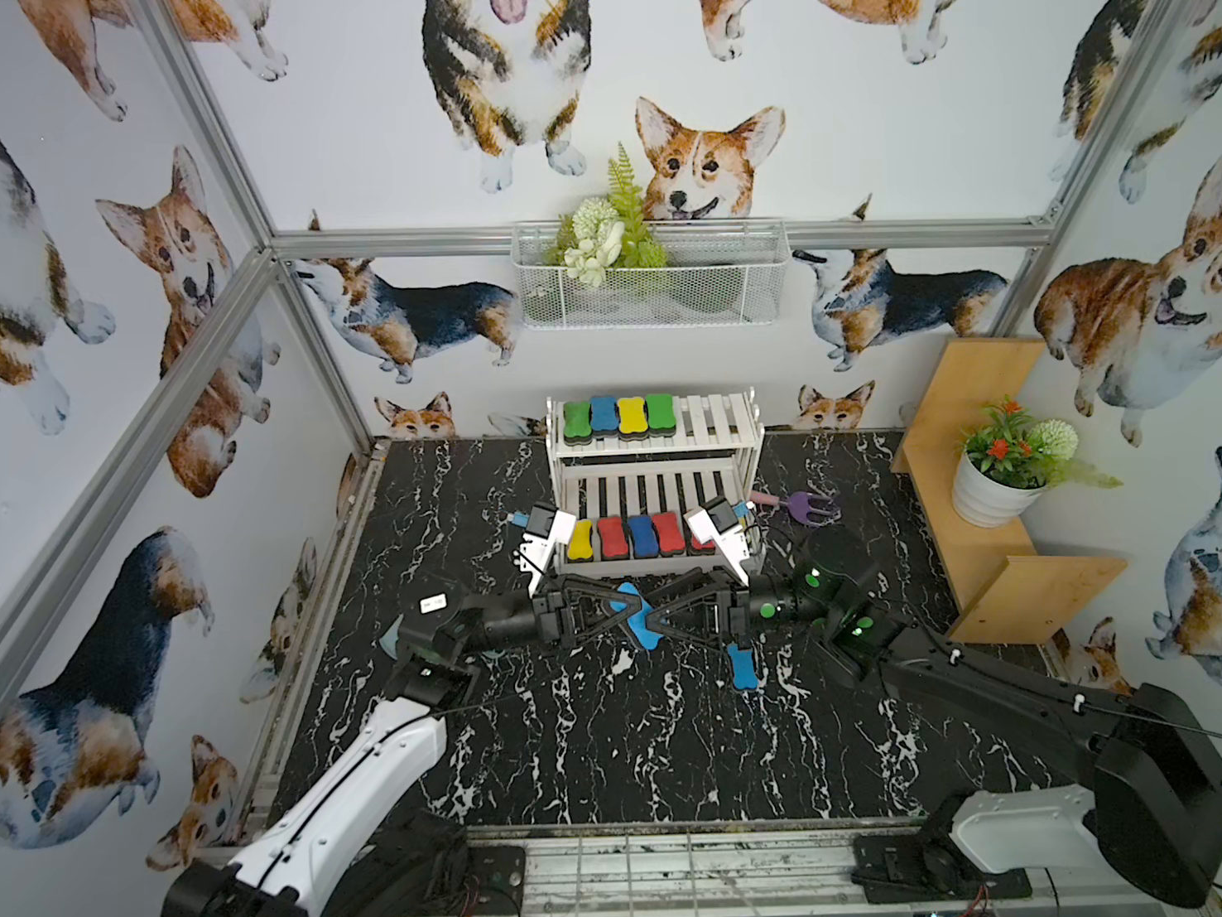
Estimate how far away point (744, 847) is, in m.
0.784
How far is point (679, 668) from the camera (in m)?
0.933
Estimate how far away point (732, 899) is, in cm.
74.2
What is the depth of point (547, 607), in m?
0.597
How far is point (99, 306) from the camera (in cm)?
65.1
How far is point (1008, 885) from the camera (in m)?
0.743
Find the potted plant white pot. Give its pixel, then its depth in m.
(1009, 458), 0.902 m
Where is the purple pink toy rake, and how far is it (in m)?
(804, 504), 1.131 m
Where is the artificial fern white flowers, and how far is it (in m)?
(600, 236), 0.804 m
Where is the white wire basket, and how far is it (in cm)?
(709, 262), 95.5 cm
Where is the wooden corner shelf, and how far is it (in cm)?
(1003, 591), 83.1 cm
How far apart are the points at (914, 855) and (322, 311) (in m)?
1.180
